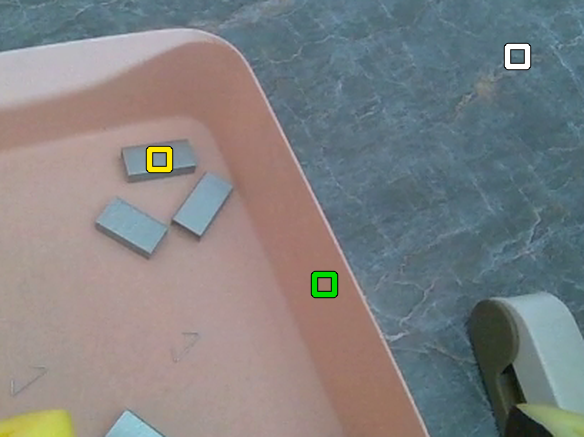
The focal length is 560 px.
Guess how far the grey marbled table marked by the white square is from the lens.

Roughly 305 mm.

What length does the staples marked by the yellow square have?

I'd say 27 mm.

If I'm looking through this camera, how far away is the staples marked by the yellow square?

216 mm, roughly.

